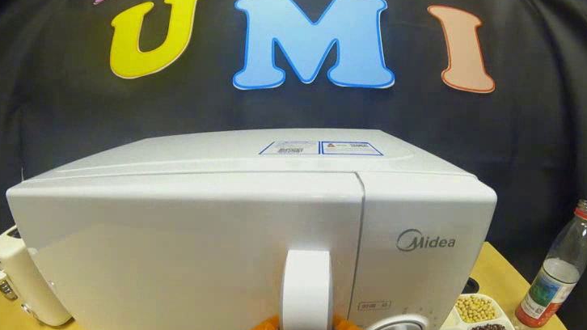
> Checking: how far is the upright door handle at pixel (306, 307) from the white microwave at pixel (234, 251) in centimeters? A rough figure will do. Use a full sentence.
distance from the upright door handle at pixel (306, 307) to the white microwave at pixel (234, 251) is roughly 5 cm
> So how far away from us is the point at (201, 106) in this picture in centimeters? A rough figure will do. Tell me briefly.
The point at (201, 106) is at a depth of 57 cm.
> What distance is the upright door handle at pixel (306, 307) from the camera at in centimeters? A rough figure will do. Use a full sentence.
The upright door handle at pixel (306, 307) appears at a camera distance of 9 cm.
